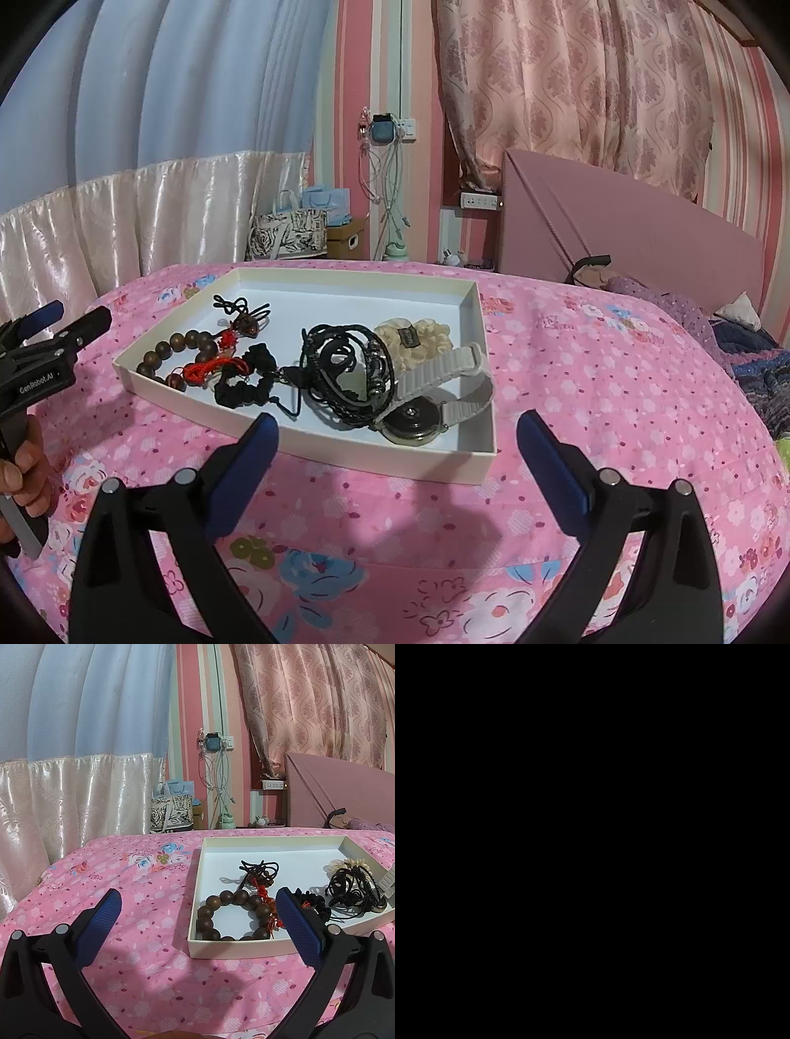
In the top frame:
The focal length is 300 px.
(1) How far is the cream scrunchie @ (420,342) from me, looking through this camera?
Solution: roughly 263 mm
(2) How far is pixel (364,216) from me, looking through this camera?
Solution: roughly 1186 mm
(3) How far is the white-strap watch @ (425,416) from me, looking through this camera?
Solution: roughly 192 mm
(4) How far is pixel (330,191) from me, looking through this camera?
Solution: roughly 1093 mm
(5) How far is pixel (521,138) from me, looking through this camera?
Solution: roughly 925 mm
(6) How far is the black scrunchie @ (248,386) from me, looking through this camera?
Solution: roughly 205 mm
